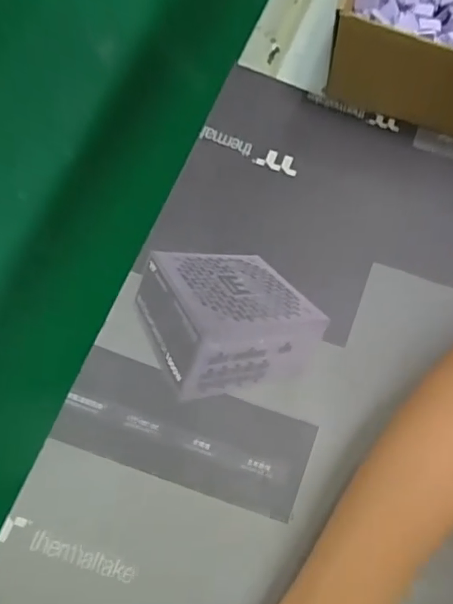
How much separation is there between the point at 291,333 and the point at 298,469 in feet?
0.335

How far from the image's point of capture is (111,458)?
0.307m

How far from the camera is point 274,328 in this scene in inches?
14.05

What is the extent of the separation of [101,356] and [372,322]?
0.198 meters

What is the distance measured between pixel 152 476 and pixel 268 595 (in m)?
0.108

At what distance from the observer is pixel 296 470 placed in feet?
0.997

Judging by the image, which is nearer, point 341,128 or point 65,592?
point 65,592

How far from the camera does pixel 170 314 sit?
0.360 m

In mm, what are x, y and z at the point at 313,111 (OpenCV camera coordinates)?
(78, -151, 458)

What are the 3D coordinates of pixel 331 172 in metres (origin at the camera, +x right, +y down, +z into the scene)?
(0.090, -0.096, 0.429)

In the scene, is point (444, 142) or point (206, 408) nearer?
point (206, 408)

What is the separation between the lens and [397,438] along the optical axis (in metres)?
0.246

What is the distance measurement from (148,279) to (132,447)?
0.417 feet

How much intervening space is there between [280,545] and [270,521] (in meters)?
0.017

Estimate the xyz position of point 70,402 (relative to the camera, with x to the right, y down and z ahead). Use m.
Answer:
(-0.105, 0.074, 0.321)

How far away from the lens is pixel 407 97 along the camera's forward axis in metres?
0.441

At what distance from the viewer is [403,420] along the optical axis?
9.87 inches

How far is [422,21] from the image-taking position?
45.8 centimetres

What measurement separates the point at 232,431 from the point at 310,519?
8.0 centimetres

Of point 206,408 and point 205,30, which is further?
point 205,30

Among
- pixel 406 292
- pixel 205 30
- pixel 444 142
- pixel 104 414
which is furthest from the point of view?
pixel 205 30

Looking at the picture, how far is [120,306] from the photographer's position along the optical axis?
0.359 metres

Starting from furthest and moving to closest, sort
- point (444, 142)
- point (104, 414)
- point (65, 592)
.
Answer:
1. point (444, 142)
2. point (104, 414)
3. point (65, 592)
